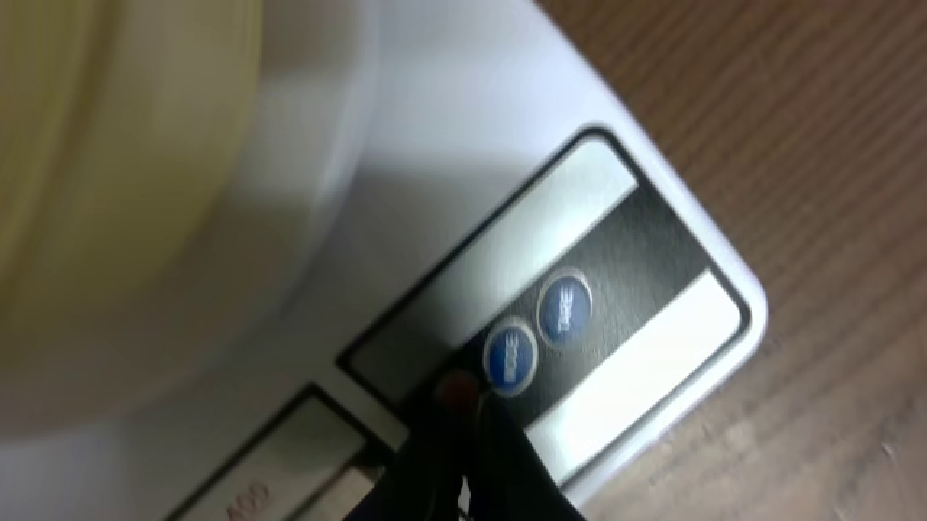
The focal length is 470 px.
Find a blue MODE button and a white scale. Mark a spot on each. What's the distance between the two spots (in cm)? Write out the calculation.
Blue MODE button: pixel (510, 349), depth ≈ 9.3 cm
White scale: pixel (516, 187), depth ≈ 8.7 cm
Offset in the image plane ≈ 3.1 cm
Depth offset = 9.3 - 8.7 = 0.6 cm
Distance = √(offset in the image plane² + depth offset²) = √(3.1² + 0.6²) = 3.2 cm
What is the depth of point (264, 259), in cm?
8.1
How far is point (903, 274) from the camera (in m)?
0.113
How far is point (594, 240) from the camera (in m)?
0.090
